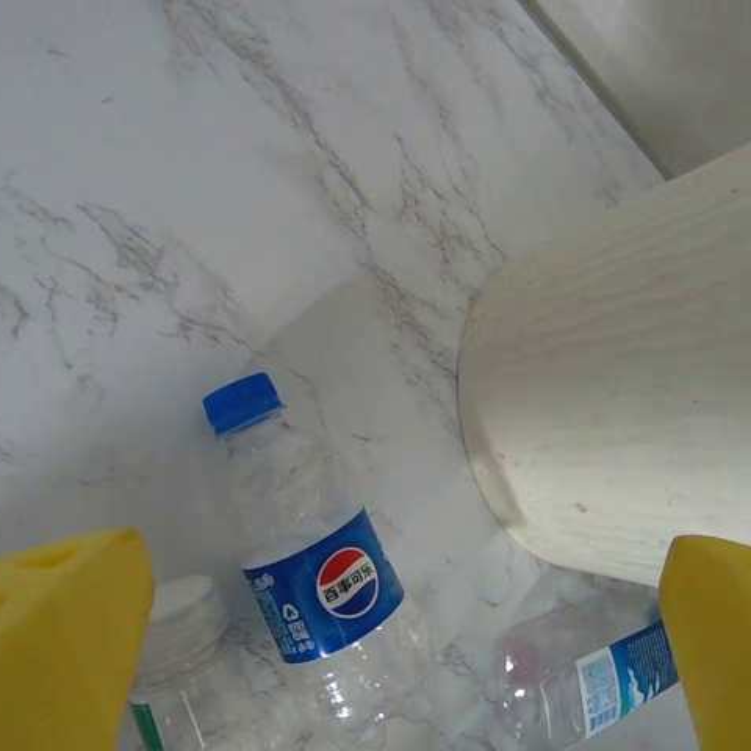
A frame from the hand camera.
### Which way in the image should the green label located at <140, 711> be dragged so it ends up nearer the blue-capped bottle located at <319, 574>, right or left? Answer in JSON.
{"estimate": "right"}

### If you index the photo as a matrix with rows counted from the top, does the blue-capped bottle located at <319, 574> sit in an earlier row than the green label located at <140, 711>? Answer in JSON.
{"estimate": "yes"}

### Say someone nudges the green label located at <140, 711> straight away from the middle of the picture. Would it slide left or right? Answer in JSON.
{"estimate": "left"}

